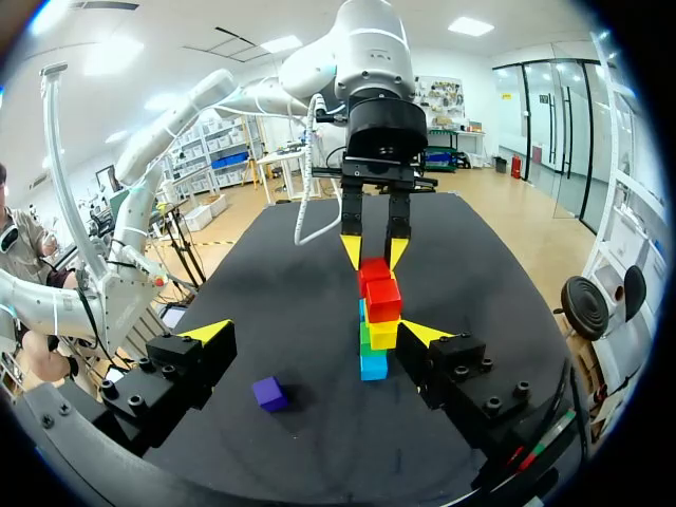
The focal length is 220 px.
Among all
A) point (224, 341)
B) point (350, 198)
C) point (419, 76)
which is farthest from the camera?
point (419, 76)

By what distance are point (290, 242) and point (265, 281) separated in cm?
14.3

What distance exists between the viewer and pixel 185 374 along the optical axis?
0.056 m

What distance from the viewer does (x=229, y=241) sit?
2.325 meters

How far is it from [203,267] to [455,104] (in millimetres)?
5030

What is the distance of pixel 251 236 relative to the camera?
0.602 metres

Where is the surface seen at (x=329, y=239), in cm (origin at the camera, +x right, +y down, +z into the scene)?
(1.3, -1.5, 52.3)

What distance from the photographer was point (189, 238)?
2.640 metres

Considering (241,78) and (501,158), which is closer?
(501,158)

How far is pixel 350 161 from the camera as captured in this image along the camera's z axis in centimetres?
21.4

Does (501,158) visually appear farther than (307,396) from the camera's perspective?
Yes

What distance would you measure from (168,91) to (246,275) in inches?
201.68

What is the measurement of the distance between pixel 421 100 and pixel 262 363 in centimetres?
473.2

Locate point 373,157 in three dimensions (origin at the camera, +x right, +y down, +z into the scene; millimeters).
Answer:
(50, -88, 208)

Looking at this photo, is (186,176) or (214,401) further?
(186,176)

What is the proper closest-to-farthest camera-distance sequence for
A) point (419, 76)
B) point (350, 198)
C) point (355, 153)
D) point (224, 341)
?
1. point (224, 341)
2. point (355, 153)
3. point (350, 198)
4. point (419, 76)

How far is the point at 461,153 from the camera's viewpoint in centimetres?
350.4

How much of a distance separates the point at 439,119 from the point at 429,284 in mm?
4550

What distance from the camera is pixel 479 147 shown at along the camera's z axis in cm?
351.1

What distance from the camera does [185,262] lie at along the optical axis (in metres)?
1.486

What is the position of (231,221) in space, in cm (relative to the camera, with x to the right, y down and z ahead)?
(-123.8, -32.7, 283.2)

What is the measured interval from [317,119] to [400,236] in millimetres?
158

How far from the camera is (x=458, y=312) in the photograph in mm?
285
